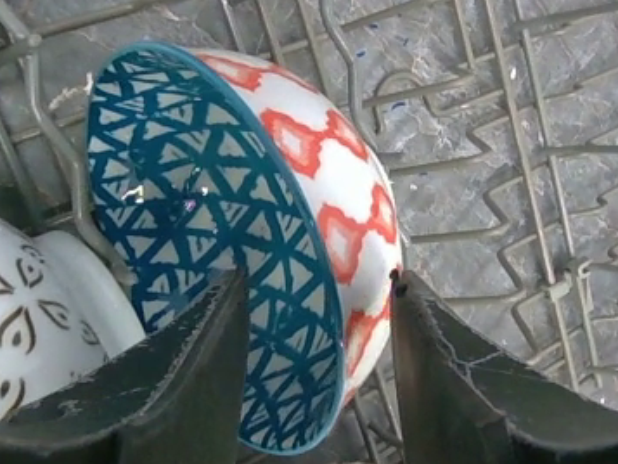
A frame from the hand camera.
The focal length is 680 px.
To center the gripper on the blue-patterned bowl at (198, 196), go left or right?
Options: right | left
left
find the forward offset of the blue-patterned bowl at (198, 196) from the fingertips along the tool axis
Options: 7.0 cm | 3.6 cm
7.0 cm
